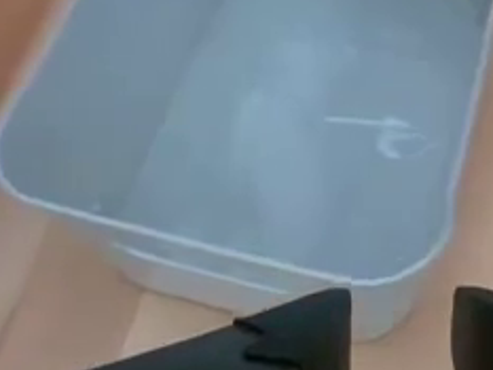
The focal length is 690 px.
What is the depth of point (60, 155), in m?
0.241
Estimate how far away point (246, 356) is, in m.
0.065
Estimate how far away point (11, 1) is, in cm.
34.7
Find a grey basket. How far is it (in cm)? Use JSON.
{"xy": [271, 96], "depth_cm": 31.0}
